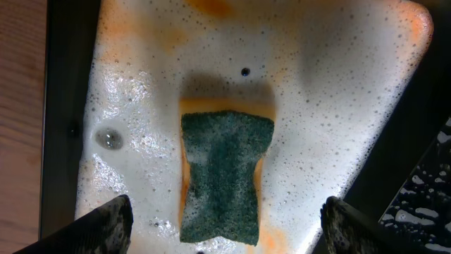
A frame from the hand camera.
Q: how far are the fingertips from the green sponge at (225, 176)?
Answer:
0.038m.
